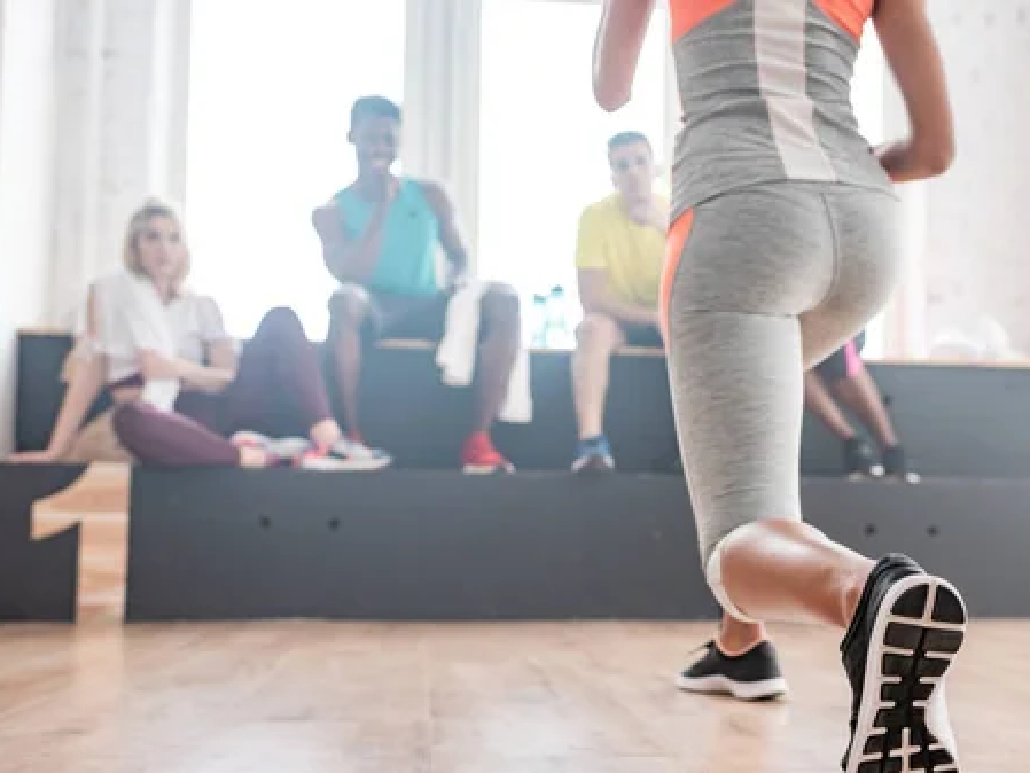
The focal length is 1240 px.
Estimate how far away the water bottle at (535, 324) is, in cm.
420.7
